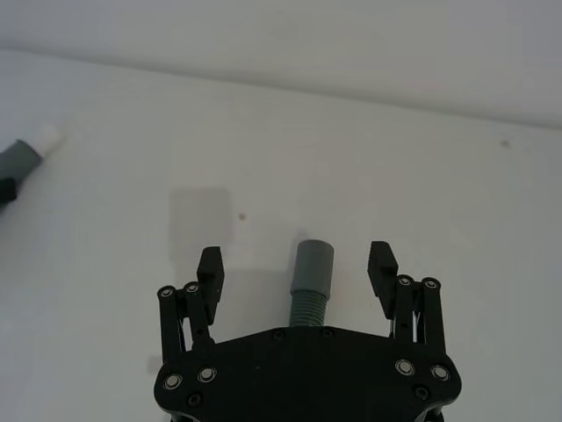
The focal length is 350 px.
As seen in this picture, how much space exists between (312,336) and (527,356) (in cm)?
22.4

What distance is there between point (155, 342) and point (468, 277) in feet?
0.795

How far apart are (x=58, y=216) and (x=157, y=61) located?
20.0 centimetres

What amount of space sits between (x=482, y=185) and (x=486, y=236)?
0.053m

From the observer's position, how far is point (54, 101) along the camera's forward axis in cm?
34.9

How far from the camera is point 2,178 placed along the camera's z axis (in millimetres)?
274

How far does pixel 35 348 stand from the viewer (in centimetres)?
23.4

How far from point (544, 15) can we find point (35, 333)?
0.454 meters

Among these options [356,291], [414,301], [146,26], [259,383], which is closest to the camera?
[259,383]

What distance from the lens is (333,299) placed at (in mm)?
259

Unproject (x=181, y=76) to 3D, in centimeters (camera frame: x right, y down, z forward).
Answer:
(-11.0, -14.6, 37.3)

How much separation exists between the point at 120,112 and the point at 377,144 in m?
0.255

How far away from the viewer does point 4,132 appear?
32.9cm

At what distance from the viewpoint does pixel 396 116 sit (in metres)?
0.351

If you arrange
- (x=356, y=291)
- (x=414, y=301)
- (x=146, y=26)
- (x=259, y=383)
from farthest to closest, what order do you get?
(x=146, y=26), (x=356, y=291), (x=414, y=301), (x=259, y=383)

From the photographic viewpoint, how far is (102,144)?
0.321 metres

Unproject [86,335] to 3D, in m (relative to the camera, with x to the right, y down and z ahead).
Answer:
(-0.138, 0.088, 0.240)

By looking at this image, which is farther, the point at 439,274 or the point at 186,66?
the point at 186,66

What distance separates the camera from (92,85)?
0.362m

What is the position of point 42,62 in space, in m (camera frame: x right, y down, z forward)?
(-0.268, -0.165, 0.381)

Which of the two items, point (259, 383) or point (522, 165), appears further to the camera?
point (522, 165)

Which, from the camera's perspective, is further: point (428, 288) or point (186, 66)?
point (186, 66)

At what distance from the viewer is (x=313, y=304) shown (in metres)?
0.225
